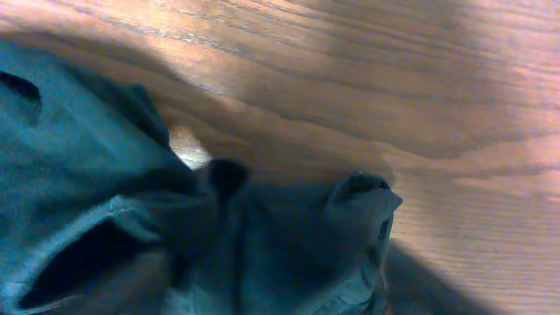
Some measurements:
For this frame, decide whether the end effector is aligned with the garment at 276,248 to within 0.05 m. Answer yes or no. Yes.
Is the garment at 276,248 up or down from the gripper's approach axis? Down.
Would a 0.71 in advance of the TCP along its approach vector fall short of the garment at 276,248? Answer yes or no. Yes.
